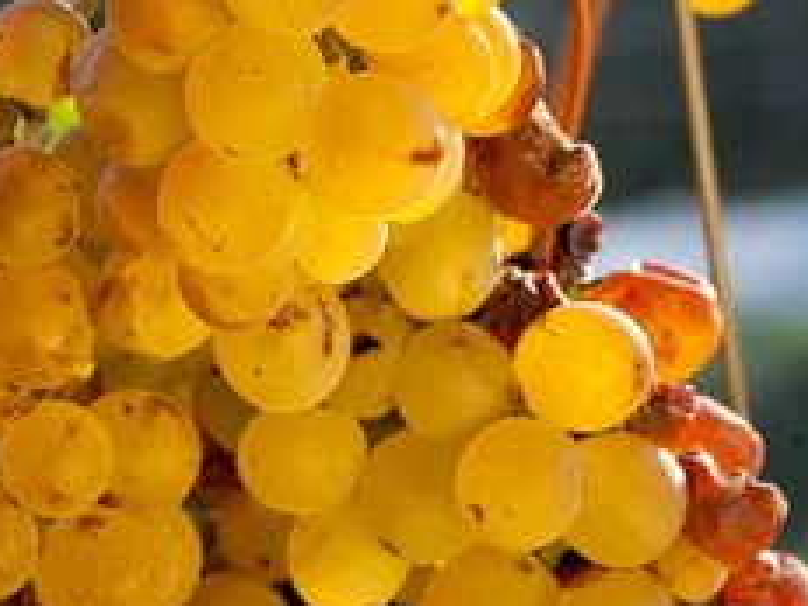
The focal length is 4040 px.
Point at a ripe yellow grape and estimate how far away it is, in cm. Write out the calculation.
Position in the image: (117, 572)
Edges: (36, 590), (201, 551)
Apparent size = sqrt((201 - 36)**2 + (590 - 551)**2) = 170 px
Physical size ~ 1.6 cm
Depth = focal length * physical size / apparent size = 4040 * 1.6 / 170 = 38.0 cm
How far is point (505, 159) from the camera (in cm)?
37.5
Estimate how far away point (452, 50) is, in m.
0.358
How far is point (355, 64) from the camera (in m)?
0.359
